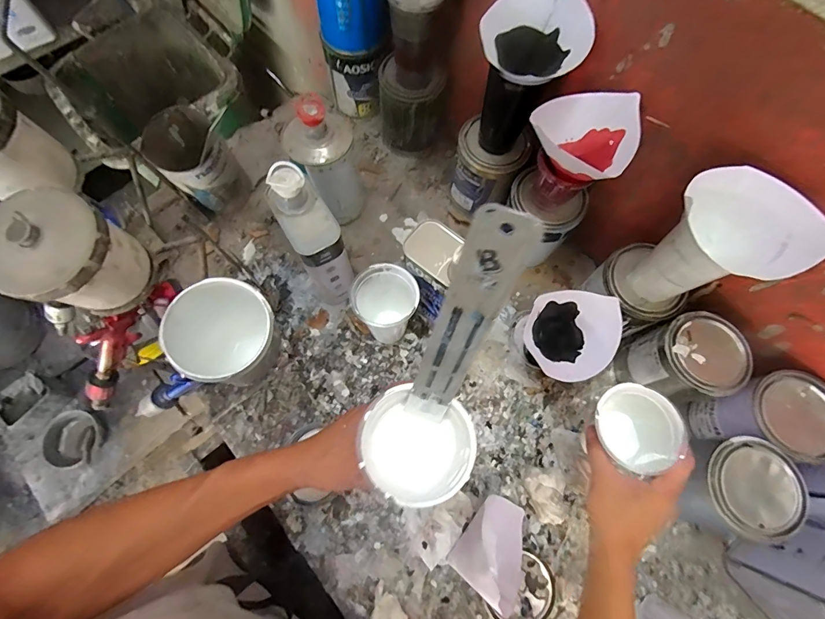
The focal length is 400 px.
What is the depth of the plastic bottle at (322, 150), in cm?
60.4
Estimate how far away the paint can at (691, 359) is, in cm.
55.0
